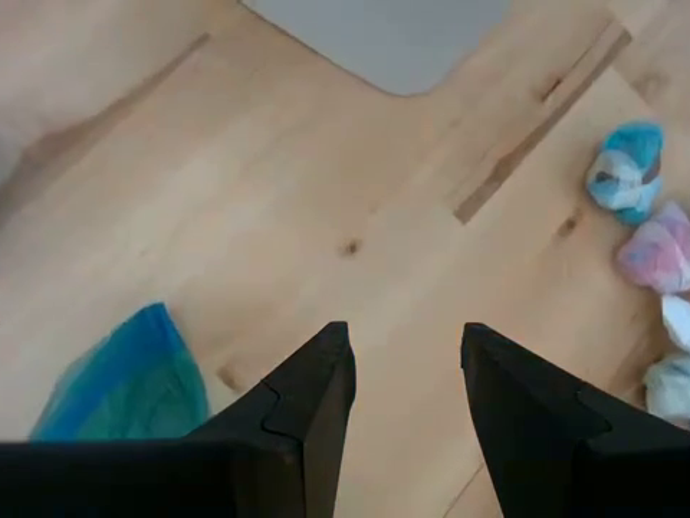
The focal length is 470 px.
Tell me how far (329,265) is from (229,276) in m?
0.053

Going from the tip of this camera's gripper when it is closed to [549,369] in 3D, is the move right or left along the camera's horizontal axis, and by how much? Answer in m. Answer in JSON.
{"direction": "right", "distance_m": 0.020}

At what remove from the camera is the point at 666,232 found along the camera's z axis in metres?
0.269

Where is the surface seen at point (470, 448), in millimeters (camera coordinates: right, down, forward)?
(70, 106, 255)

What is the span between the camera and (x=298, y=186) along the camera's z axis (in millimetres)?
257

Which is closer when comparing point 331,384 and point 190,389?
point 331,384

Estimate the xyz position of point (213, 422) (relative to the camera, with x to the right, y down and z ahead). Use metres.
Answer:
(-0.018, 0.022, 0.063)

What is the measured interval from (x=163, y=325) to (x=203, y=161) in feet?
0.286

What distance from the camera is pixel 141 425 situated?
200 millimetres

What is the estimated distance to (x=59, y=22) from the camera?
246 mm

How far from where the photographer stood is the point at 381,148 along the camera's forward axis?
0.882 feet

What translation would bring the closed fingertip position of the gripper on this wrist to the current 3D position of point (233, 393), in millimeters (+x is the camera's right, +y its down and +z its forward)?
(-71, 47, 127)

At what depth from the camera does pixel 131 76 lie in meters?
0.249

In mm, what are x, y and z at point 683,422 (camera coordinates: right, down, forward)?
(197, 95, 259)

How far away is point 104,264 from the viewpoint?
23.4 centimetres

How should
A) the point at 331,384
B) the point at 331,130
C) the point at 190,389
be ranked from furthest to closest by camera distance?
the point at 331,130 > the point at 190,389 > the point at 331,384

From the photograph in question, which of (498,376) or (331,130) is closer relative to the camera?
(498,376)

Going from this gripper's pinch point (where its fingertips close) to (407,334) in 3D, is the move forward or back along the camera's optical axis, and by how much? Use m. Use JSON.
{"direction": "forward", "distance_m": 0.148}

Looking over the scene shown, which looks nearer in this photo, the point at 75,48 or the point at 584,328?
the point at 75,48

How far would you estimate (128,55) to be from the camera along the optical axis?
250 mm

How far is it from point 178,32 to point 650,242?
297mm

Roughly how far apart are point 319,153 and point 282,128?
2.4 centimetres

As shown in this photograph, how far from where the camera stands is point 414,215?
267 millimetres

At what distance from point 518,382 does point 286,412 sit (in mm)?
37

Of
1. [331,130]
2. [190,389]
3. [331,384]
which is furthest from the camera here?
[331,130]

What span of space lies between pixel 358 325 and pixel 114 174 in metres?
0.147

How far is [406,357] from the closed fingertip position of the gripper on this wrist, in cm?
15.1
